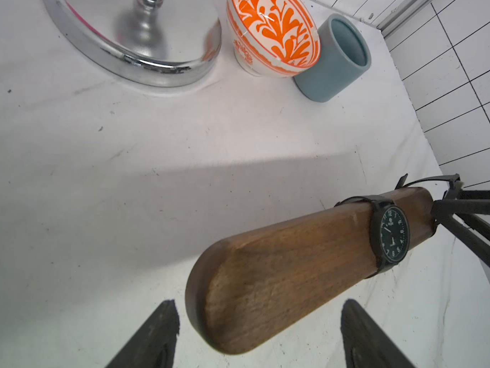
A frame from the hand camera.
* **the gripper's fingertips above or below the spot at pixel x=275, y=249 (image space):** below
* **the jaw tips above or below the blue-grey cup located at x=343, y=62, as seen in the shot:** below
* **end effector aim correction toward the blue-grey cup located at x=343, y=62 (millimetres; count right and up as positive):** (+101, +71)
